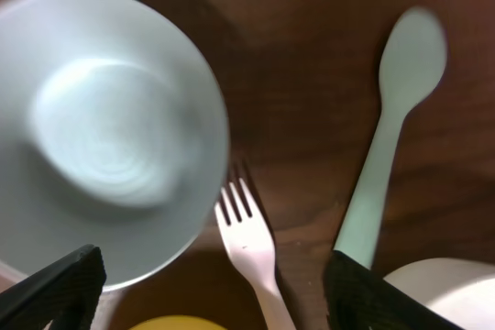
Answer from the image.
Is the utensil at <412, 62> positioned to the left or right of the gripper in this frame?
right

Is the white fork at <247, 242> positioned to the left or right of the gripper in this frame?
right

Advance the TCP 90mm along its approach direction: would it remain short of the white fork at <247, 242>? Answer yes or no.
no

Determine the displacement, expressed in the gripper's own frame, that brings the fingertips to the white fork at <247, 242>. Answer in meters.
right 0.021m, down 0.036m, forward 0.060m

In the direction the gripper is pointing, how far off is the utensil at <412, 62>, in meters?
0.099m

